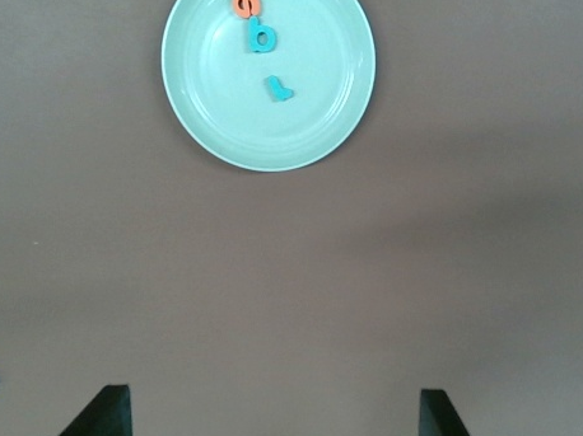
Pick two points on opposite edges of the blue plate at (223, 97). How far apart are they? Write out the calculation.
Physical span: about 19.9 cm
Edges: (162, 60), (374, 60)
Apparent span = 374 - 162 = 212 px
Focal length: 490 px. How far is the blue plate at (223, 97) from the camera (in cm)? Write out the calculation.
Distance = focal length * physical span / apparent span = 490 * 19.9 / 212 = 46.0 cm
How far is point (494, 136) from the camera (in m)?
0.52
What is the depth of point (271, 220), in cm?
53.2
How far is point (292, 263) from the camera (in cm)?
55.0
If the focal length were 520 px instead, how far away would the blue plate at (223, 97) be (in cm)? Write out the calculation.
Distance = focal length * physical span / apparent span = 520 * 19.9 / 212 = 48.8 cm
